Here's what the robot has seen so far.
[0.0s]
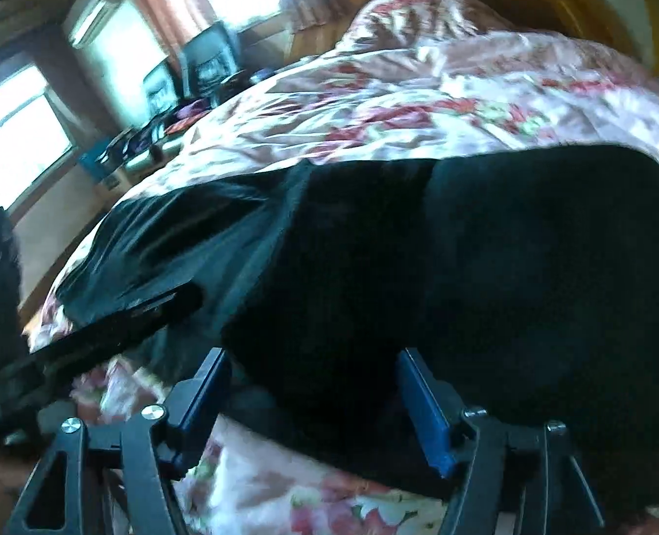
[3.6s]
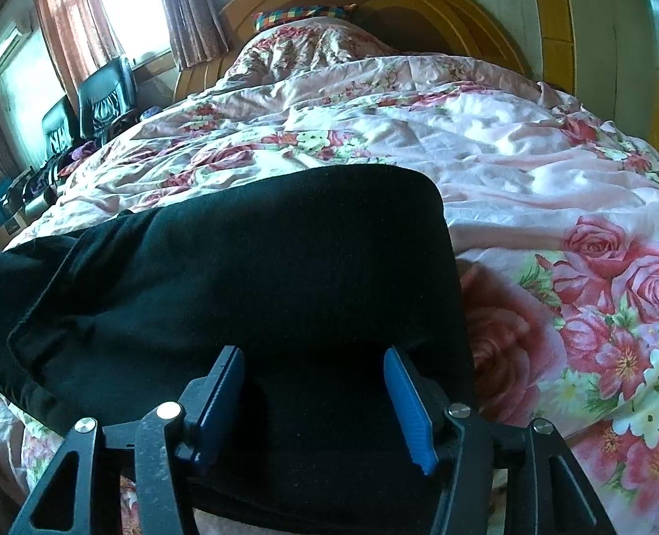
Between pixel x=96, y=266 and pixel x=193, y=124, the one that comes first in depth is pixel x=96, y=266.
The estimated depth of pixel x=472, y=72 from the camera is 0.52 m.
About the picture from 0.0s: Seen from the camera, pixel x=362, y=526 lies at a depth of 0.10 m.
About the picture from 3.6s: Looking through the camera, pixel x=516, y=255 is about 0.17 m away.
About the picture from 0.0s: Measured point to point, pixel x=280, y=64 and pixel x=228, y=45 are 0.40 m apart.
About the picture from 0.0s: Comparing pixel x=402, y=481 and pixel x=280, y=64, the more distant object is pixel x=280, y=64.
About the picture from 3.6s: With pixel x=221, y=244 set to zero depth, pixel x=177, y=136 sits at 0.42 m.
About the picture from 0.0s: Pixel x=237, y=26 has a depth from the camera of 1.59 m.
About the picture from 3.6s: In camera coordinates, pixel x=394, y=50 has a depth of 1.22 m.
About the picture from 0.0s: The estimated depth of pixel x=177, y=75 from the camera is 1.87 m.
